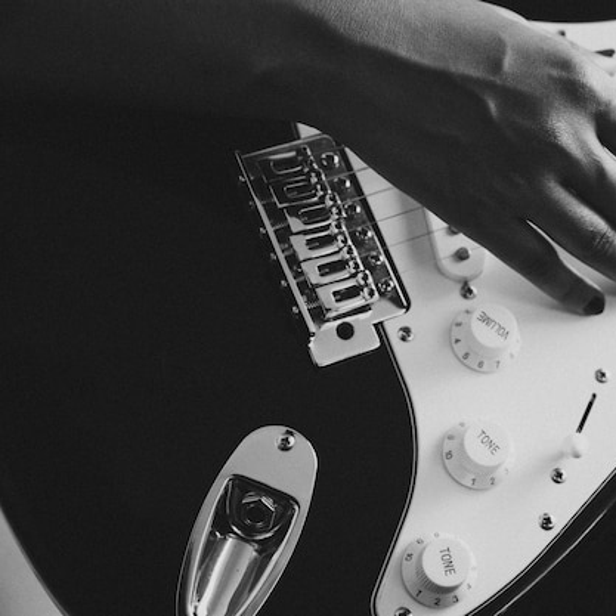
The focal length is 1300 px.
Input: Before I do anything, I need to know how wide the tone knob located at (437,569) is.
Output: ~24 mm
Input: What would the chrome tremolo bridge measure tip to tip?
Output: ~79 mm
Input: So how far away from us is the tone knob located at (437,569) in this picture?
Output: ~423 mm
